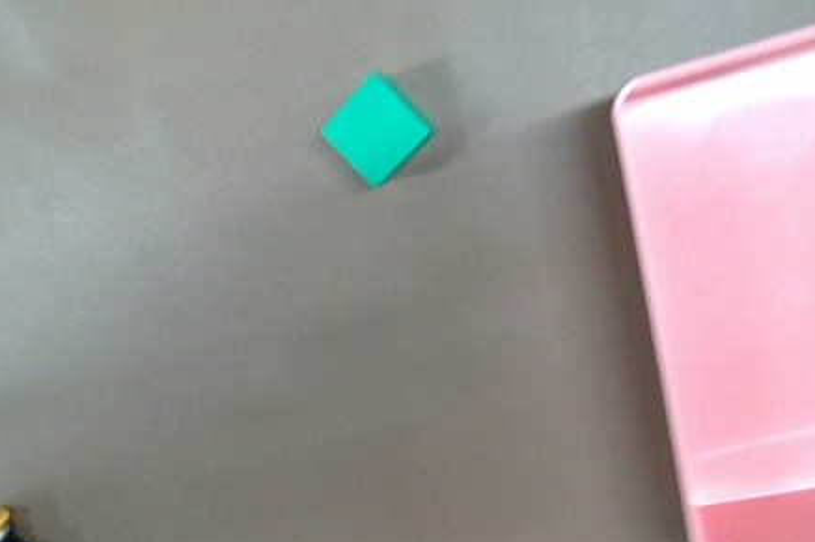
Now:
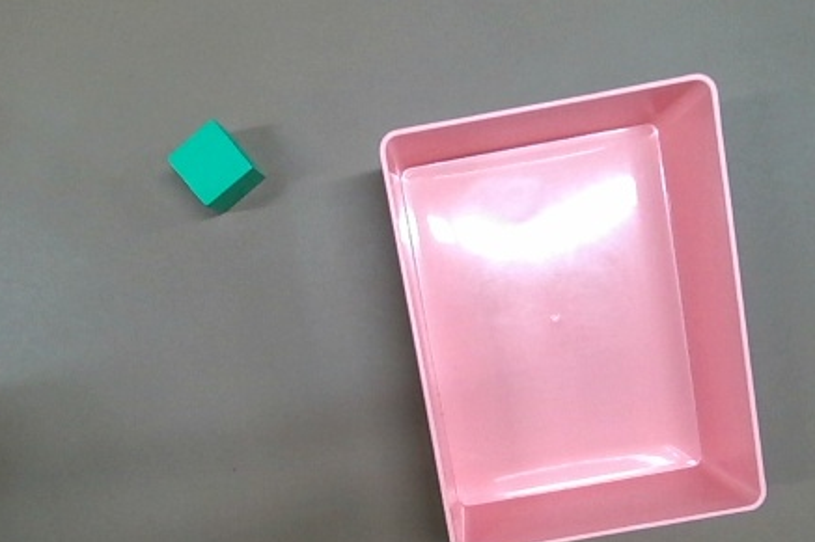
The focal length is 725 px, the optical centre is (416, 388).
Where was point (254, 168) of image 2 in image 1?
[431, 130]
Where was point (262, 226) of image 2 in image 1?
[439, 195]
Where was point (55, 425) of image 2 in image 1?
[225, 433]
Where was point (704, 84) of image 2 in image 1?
out of view
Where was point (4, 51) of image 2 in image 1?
[106, 3]
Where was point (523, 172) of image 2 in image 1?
[790, 92]
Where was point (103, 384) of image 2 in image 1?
[271, 389]
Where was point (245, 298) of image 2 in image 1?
[424, 284]
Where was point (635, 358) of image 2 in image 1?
out of view
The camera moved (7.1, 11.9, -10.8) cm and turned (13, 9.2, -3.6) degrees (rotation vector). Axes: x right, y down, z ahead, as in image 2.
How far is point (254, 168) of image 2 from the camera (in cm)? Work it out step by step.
In image 1: (431, 130)
Lens distortion: small
Corrected for the turn = (431, 130) rotated by (-13, -9.2, 3.6) degrees = (326, 301)
Shift in y = 301 - 168 = 133 px
Pixels from centre = 301 - 388 = -87 px
Depth = (focal length * move down - pixels from centre * move ahead) / shift = (725 * 11.9 - (-87) * (-10.8)) / 133 = (8627.5 - 939.6) / 133 = 7687.9 / 133 = 57.8 cm
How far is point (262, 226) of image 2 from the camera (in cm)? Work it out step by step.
In image 1: (439, 195)
Lens distortion: small
Corrected for the turn = (439, 195) rotated by (-13, -9.2, 3.6) degrees = (330, 362)
Shift in y = 362 - 226 = 136 px
Pixels from centre = 362 - 388 = -26 px
Depth = (focal length * move down - pixels from centre * move ahead) / shift = (725 * 11.9 - (-26) * (-10.8)) / 136 = (8627.5 - 280.8) / 136 = 8346.7 / 136 = 61.4 cm
